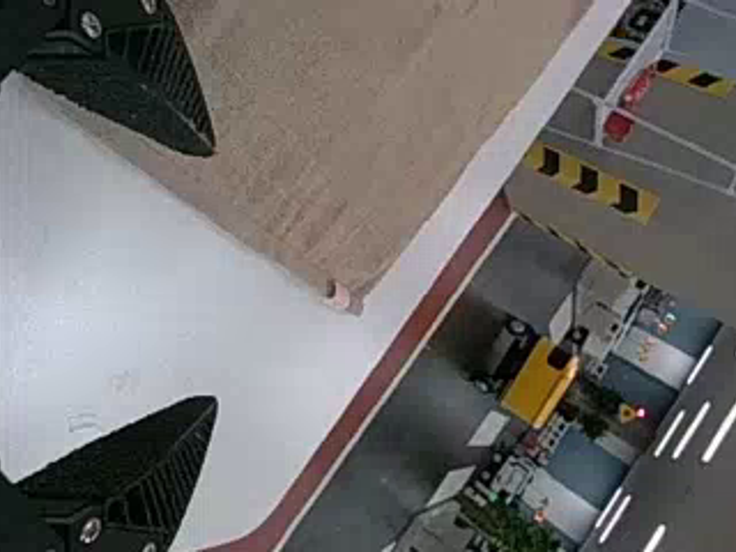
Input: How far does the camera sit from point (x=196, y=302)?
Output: 34.0 cm
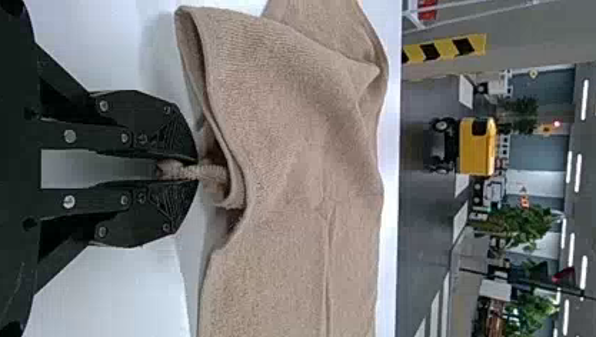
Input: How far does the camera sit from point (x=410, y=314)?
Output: 392.9 cm
